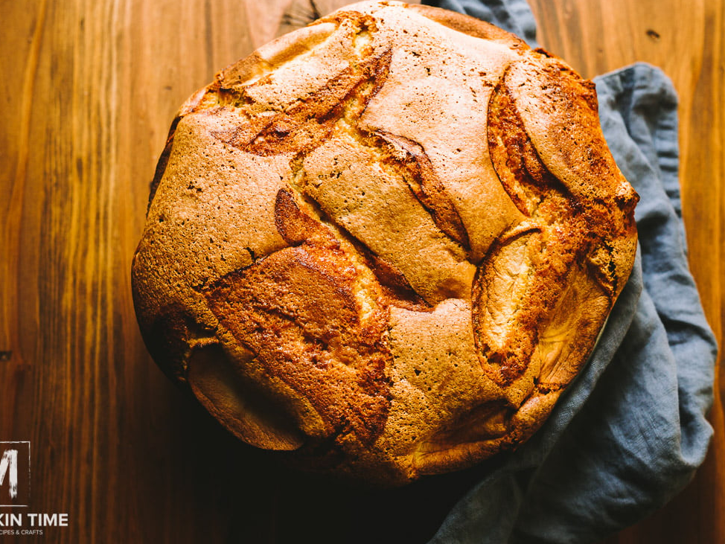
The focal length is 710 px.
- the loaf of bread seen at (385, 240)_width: 0.250 meters
